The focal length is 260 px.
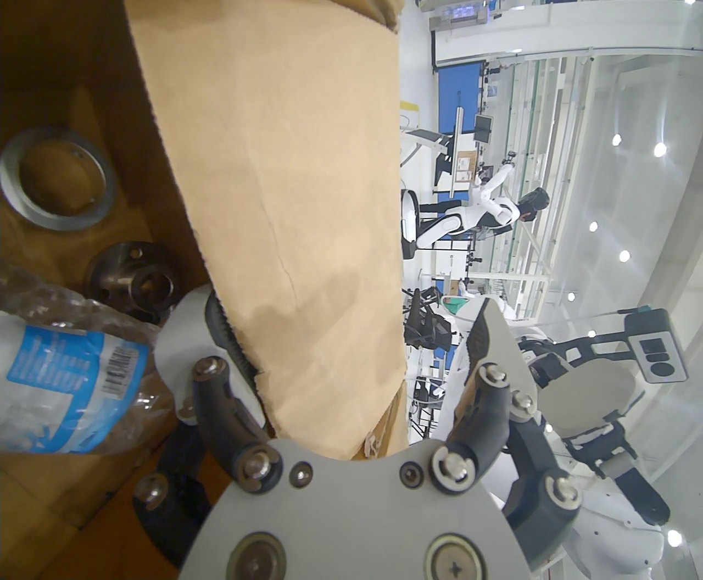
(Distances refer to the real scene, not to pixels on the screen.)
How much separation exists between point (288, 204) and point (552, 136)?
8.199 meters

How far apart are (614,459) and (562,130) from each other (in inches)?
317.30

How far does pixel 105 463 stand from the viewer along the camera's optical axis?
148mm

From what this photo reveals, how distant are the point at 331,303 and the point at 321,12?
0.366ft

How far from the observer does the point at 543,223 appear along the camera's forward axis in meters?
6.732

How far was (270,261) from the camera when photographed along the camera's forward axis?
94 mm

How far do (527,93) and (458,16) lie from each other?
2462 mm

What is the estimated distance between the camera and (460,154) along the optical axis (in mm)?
2244

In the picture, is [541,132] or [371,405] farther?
[541,132]

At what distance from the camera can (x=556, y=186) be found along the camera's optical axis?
20.566ft

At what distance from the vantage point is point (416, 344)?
2.874m

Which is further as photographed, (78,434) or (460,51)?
(460,51)

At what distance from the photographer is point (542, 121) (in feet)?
19.030

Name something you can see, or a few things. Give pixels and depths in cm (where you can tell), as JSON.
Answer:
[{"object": "crumpled plastic bottle", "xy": [55, 374]}, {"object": "steel ring", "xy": [55, 188]}, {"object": "metal flange", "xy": [135, 277], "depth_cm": 14.8}]

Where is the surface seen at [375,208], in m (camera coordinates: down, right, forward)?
(-0.043, 0.009, 0.137)

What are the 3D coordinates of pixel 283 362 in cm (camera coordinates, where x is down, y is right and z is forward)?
(3.0, -3.0, 10.7)

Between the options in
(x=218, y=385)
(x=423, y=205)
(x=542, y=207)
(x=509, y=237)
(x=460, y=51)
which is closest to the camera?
(x=218, y=385)

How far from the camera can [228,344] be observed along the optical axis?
92mm
